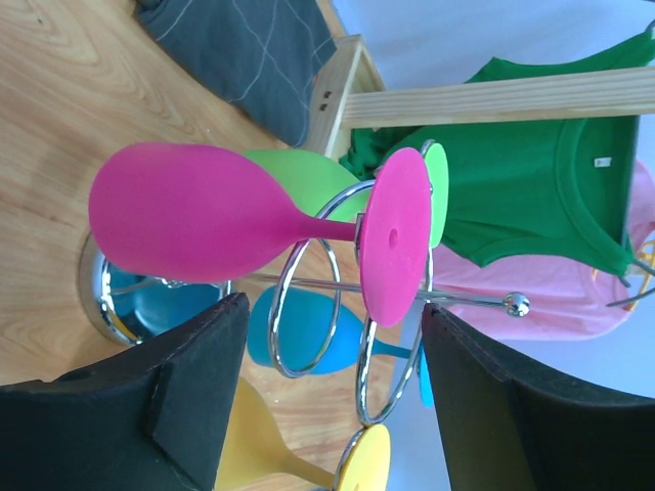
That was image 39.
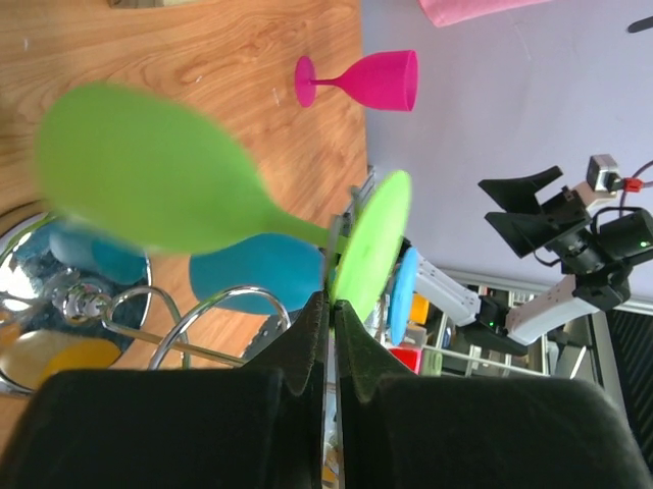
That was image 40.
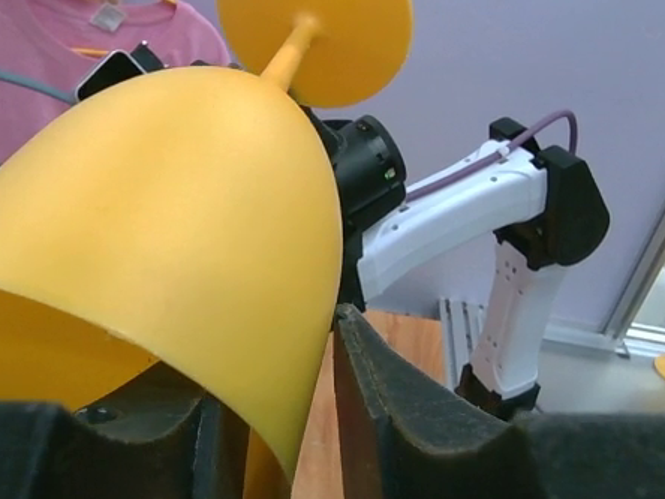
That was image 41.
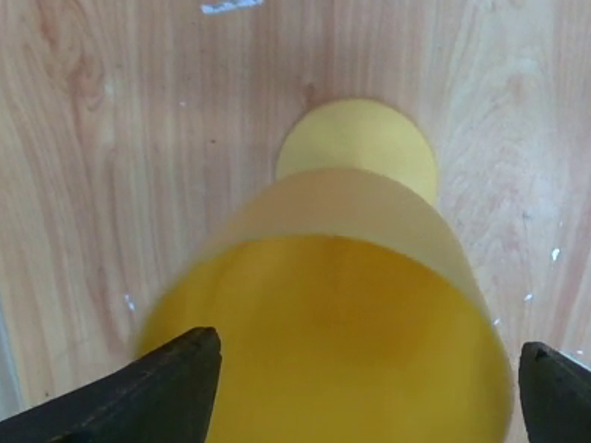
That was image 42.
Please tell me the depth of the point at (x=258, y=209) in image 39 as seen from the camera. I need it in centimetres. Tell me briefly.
The camera is 19.4 centimetres from the point at (x=258, y=209) in image 39.
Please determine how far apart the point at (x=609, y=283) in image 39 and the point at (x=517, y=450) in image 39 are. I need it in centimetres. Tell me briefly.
roughly 88.8 centimetres
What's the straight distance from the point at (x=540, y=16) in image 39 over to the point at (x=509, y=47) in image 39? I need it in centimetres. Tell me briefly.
About 6.6 centimetres.
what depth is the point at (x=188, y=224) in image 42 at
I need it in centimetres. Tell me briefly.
About 29.6 centimetres.
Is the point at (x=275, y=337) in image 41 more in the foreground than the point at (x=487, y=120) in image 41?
yes
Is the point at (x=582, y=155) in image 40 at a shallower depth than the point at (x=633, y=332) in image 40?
yes
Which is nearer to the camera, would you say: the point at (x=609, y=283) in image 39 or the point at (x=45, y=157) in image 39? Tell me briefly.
The point at (x=45, y=157) in image 39 is closer to the camera.
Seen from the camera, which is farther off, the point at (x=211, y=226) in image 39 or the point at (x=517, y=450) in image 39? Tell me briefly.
The farther one is the point at (x=211, y=226) in image 39.
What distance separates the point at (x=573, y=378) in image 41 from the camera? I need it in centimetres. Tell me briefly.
Roughly 93.1 centimetres.
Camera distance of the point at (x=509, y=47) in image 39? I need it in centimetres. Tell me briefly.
Roughly 63.4 centimetres from the viewpoint.
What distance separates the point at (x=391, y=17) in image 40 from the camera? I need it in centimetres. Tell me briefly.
It's 80.8 centimetres away.
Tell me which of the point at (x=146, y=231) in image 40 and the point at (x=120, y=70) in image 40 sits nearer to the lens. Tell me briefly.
I'd say the point at (x=146, y=231) in image 40.
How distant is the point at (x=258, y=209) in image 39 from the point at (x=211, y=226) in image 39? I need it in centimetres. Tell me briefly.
Approximately 2.4 centimetres.
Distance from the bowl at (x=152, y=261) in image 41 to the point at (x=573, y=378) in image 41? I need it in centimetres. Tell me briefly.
94.6 centimetres
